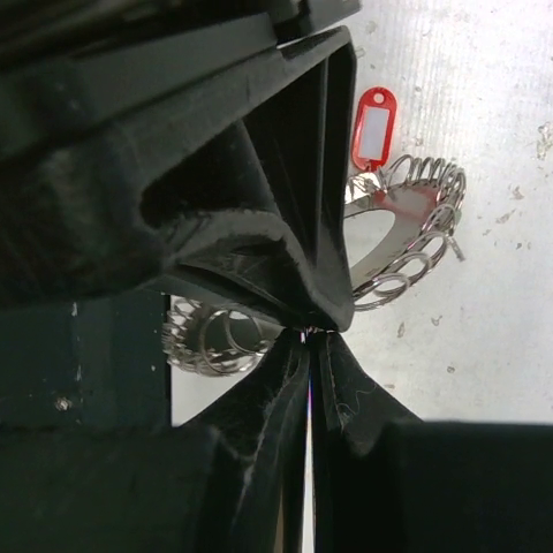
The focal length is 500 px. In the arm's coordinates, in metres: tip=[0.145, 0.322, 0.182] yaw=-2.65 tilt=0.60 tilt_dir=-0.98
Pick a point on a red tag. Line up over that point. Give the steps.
Red tag: at (378, 103)
Going straight down, the gripper lands at: (330, 229)
Gap right in the picture ≈ 0.027 m
Gap up in the picture ≈ 0.076 m
Picture right, in the arm's axes = (cos(yaw), sin(yaw)) = (cos(-2.65), sin(-2.65)) = (-0.882, -0.472)
Picture up, in the arm's axes = (-sin(yaw), cos(yaw)) = (0.472, -0.882)
Move = gap right × picture right + gap up × picture up = 0.027 × (-0.882, -0.472) + 0.076 × (0.472, -0.882) = (0.012, -0.080) m
Target = tip + move = (0.145, 0.322) + (0.012, -0.080) = (0.157, 0.242) m
Length of the move = √(0.012² + (-0.080)²) = 0.081 m
Lined up before moving (within 0.02 m)? 0.081 ≥ 0.02, so no
